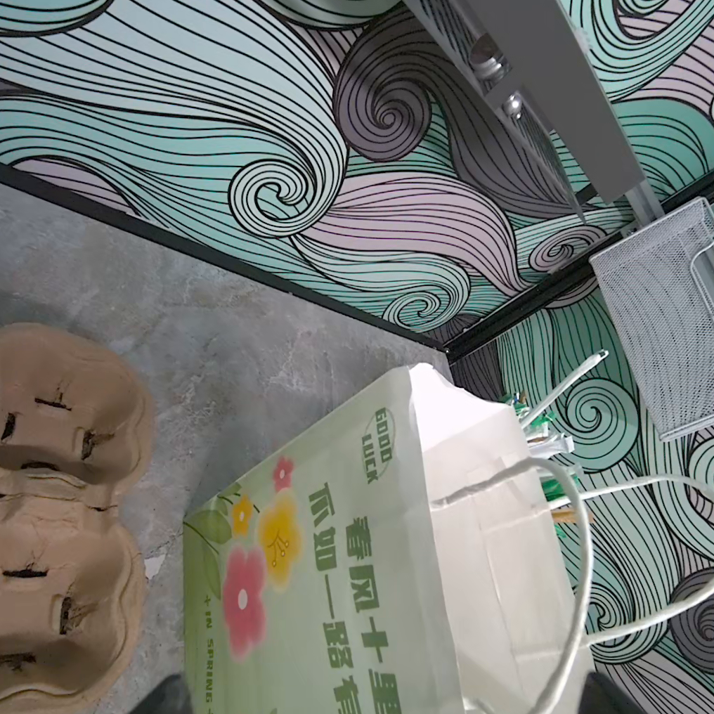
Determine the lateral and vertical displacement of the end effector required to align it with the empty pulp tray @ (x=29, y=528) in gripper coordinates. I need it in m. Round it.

Left: 0.20 m, down: 0.08 m

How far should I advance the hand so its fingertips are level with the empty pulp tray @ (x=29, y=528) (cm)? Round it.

16 cm

